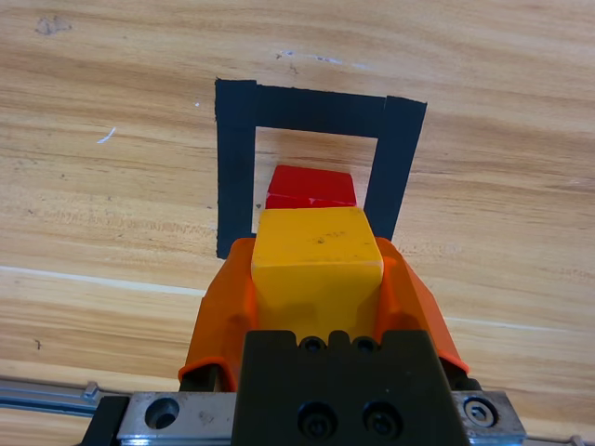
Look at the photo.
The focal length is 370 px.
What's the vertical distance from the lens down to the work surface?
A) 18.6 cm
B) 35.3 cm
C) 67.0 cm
A
